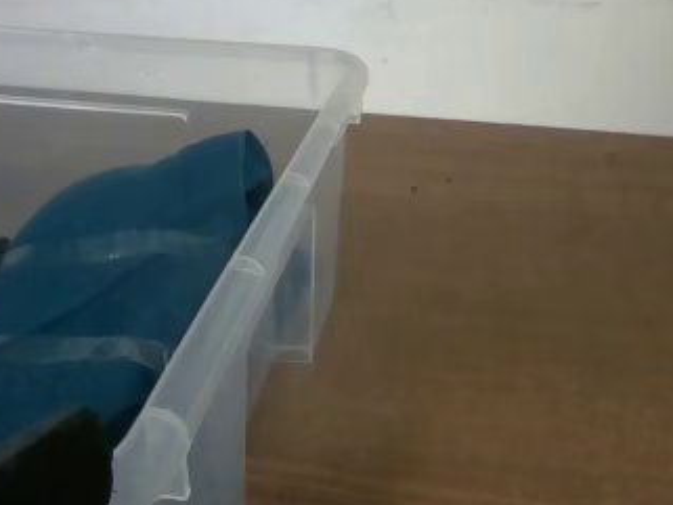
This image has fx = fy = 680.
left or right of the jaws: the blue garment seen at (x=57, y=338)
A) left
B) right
A) left
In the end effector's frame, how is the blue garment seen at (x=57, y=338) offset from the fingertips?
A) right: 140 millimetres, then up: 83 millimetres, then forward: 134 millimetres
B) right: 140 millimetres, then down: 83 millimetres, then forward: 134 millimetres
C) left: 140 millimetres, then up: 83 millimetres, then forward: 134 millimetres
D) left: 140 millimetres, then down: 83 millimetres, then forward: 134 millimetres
D) left: 140 millimetres, then down: 83 millimetres, then forward: 134 millimetres
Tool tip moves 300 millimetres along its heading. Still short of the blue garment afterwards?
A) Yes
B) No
B) No
